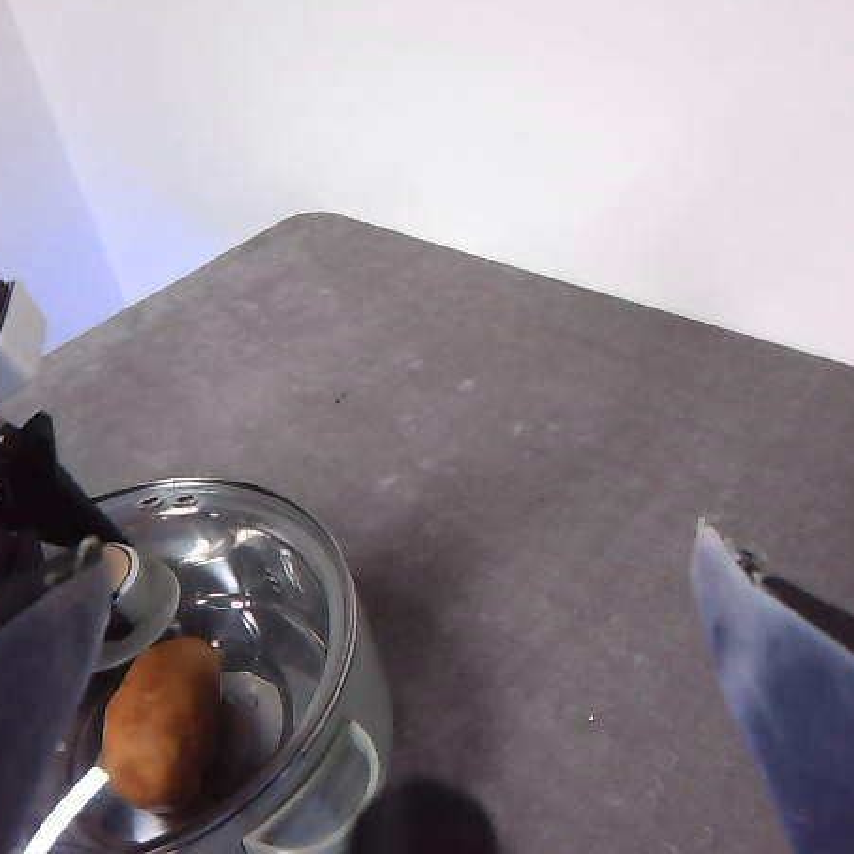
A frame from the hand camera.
> Along the approach vector, what's the offset from the TCP to the oblong orange-brown potato in cm? Number only.
23.6
> pointing at the oblong orange-brown potato: required horizontal and vertical move
(Unit: cm)
left: 12.9; down: 24.4
